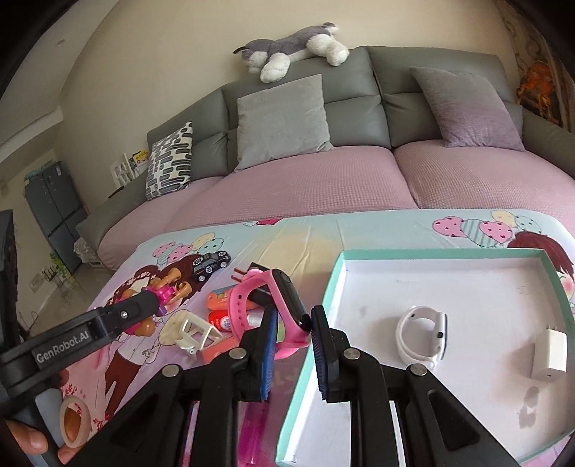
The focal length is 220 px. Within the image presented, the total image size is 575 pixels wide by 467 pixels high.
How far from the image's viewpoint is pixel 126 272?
1.484 feet

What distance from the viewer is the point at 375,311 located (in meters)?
0.214

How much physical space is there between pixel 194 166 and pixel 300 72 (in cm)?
73.8

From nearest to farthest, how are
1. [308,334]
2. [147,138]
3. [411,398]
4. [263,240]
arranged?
1. [411,398]
2. [308,334]
3. [263,240]
4. [147,138]

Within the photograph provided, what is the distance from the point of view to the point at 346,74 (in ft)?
2.353

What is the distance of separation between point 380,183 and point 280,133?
0.487 m

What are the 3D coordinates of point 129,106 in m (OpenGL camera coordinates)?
(-1.403, 1.280, -1.198)

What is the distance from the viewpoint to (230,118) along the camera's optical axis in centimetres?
103.4

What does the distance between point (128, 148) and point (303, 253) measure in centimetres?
211.4

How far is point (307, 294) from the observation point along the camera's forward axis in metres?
0.263

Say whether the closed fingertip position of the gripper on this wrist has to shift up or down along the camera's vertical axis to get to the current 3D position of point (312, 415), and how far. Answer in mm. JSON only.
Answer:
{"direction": "down", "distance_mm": 102}

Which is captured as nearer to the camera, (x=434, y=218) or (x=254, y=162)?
(x=434, y=218)

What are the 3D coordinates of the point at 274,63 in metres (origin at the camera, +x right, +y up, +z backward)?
(-0.077, 0.863, -0.726)

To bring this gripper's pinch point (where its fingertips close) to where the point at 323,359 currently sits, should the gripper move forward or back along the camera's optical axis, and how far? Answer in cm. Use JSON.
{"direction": "back", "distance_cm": 5.2}

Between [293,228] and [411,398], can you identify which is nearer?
[411,398]

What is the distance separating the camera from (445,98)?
1.630 feet

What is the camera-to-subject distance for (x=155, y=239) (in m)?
0.559

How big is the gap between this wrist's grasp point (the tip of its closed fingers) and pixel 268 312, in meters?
0.023

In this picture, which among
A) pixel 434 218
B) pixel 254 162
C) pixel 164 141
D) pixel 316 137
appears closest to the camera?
pixel 434 218

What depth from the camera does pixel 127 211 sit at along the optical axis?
115.1 cm

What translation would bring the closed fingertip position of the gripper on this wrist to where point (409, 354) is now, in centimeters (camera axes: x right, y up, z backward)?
(9.5, -4.6, -2.0)

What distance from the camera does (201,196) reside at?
0.755 meters

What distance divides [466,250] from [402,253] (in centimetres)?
8.2

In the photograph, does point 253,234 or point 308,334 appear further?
point 253,234

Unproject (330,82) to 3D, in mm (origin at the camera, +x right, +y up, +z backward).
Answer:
(168, 752, -743)

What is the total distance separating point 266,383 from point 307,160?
0.722 m

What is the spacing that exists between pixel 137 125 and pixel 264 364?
6.978 ft
